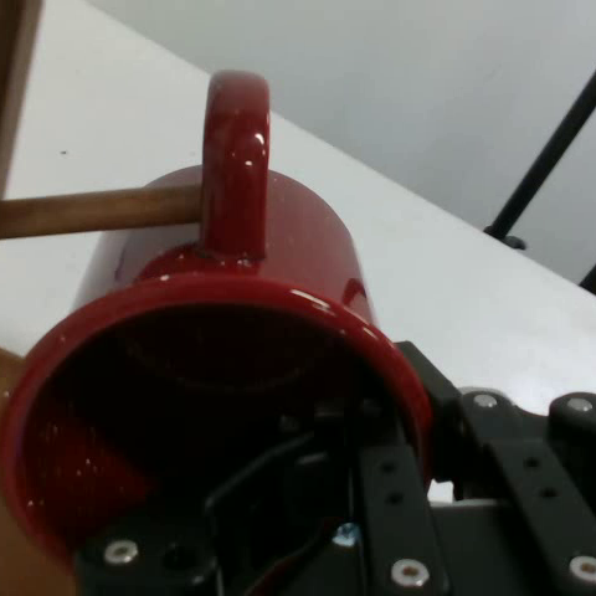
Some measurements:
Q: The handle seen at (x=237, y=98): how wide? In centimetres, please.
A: About 1.2 centimetres.
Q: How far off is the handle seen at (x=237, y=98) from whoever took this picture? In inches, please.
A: 5.5 inches from the camera.
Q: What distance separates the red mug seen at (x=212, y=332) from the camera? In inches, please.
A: Approximately 8.8 inches.
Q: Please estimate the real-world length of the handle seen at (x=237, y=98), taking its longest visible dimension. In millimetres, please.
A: That's around 38 millimetres.
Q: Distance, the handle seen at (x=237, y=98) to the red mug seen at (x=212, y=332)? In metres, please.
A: Somewhere around 0.096 metres.
